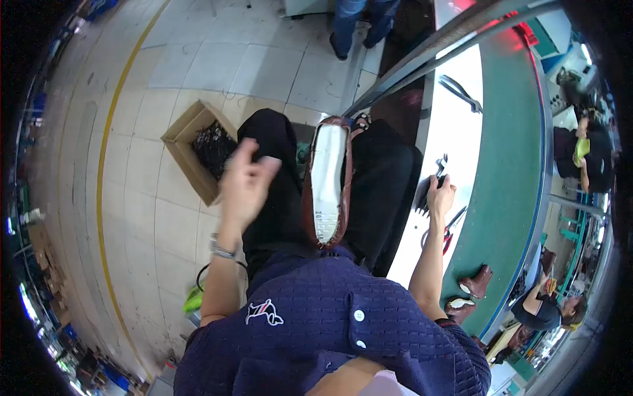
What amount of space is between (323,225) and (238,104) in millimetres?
1089

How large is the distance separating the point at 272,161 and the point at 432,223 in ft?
1.207

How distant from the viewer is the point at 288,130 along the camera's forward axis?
46.9cm

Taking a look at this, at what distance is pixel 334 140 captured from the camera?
1.078ft

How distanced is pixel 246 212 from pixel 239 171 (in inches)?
2.52

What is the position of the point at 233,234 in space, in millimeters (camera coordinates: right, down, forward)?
(-131, 51, 290)

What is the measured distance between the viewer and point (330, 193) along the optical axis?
339 mm

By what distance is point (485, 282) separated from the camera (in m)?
0.563

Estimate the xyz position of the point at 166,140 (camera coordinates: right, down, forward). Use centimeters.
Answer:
(-71.0, -28.8, 72.0)

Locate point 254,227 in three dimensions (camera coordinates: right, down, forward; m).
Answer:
(-0.161, 0.066, 0.492)

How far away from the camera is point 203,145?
1039mm

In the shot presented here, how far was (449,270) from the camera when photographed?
0.575 metres

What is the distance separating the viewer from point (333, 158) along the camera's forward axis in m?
0.333

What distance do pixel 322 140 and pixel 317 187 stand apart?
0.079 metres

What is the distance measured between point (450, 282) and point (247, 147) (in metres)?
0.765

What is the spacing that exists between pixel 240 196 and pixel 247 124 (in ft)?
0.749

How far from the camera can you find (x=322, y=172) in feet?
1.094

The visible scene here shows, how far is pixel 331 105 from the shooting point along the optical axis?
1166 mm
